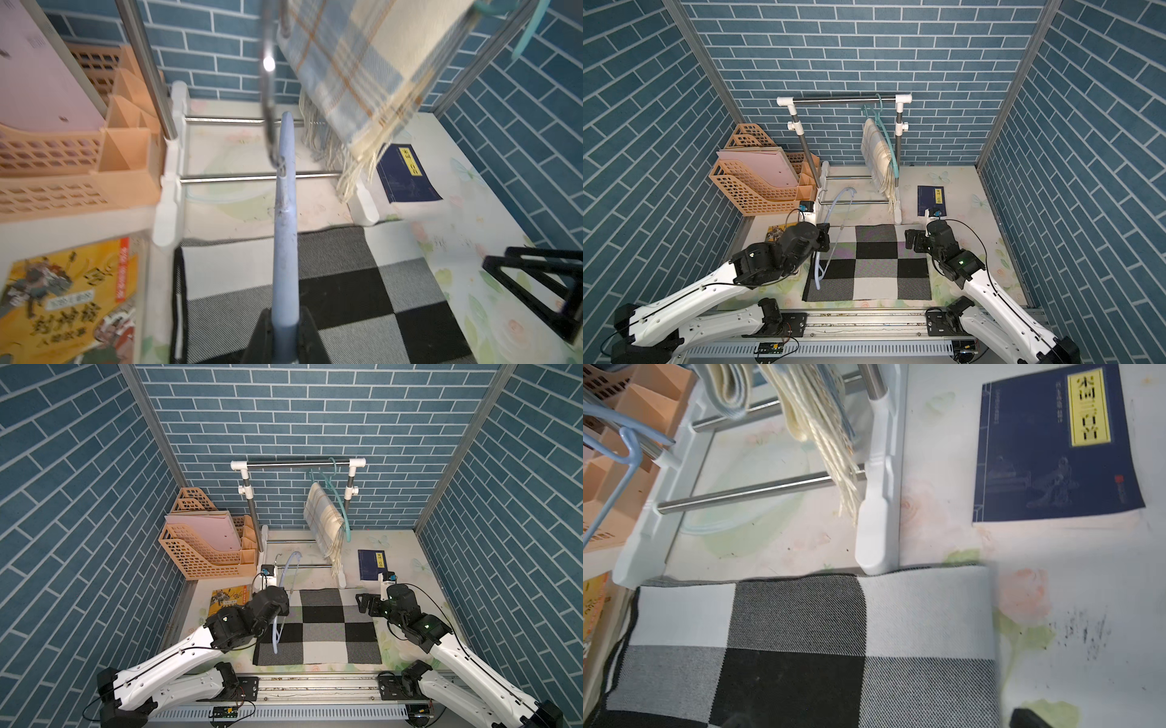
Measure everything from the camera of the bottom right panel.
Query: Point 628,675 to the scarf located at 818,652, how far?
Result: About 0.268 metres
Query: Point 626,703 to point 752,598, how far?
Result: About 0.195 metres
Query: Point 627,639 to point 623,628, how far?
Result: About 0.034 metres
Query: Point 1057,535 to point 748,607, how far?
Result: About 0.336 metres
Query: How far into the scene is point 748,607, counting from the camera?
Result: About 0.319 metres
Query: checking depth order, point 623,628 or the scarf located at 818,652 nearer the camera?
Result: The scarf located at 818,652
Query: Tell me the distance between the camera and point 1057,535.
Result: About 0.250 metres
